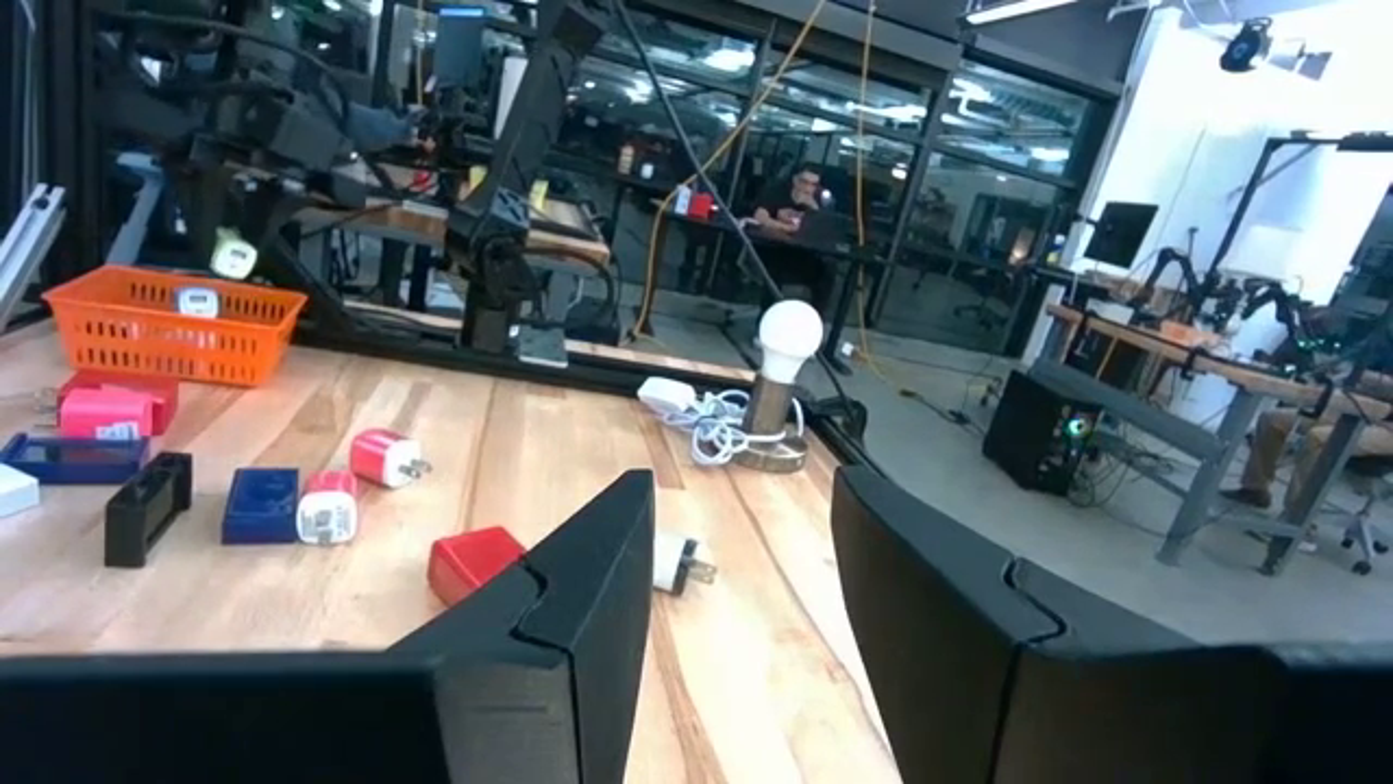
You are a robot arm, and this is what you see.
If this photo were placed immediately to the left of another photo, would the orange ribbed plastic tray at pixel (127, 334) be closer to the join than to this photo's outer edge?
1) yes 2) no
2

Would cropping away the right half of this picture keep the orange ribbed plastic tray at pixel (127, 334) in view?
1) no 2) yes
2

